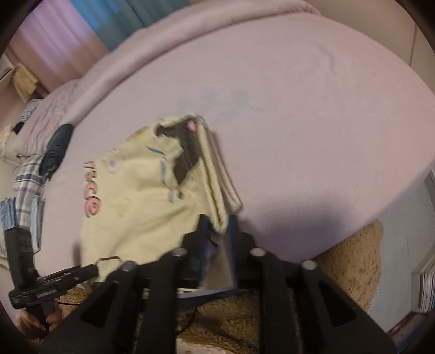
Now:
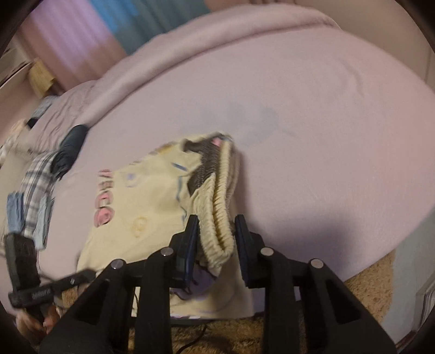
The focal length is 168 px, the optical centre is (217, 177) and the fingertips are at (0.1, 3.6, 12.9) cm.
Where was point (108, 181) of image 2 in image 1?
[92, 171]
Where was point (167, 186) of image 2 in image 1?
[147, 170]
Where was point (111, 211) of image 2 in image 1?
[98, 200]
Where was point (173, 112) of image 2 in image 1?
[151, 102]
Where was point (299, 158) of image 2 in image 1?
[268, 133]
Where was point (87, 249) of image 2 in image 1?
[81, 239]
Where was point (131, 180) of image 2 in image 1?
[112, 167]
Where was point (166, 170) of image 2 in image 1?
[143, 154]
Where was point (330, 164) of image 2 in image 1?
[300, 137]
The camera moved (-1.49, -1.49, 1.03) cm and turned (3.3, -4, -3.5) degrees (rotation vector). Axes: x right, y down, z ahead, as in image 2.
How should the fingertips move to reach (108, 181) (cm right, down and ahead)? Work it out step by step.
In image 1: (92, 171)
Lens distortion: too large to triangulate
Depth: about 24.4 cm
Right of the camera: about -18.8 cm
Down from the camera: about 0.6 cm
Offset = (right, down, depth) - fingertips = (-18.8, 0.6, 24.4) - (0.1, 3.6, 12.9) = (-18.9, -3.0, 11.5) cm
Would the fingertips close on that exact spot? no
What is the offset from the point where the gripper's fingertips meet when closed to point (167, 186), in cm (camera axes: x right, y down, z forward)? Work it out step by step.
In image 1: (147, 170)
Lens distortion: too large to triangulate
Depth: about 17.2 cm
Right of the camera: about -5.4 cm
Down from the camera: about 0.9 cm
Offset = (right, down, depth) - fingertips = (-5.4, 0.9, 17.2) - (0.1, 3.6, 12.9) = (-5.5, -2.7, 4.3) cm
Would the fingertips close on that exact spot? no
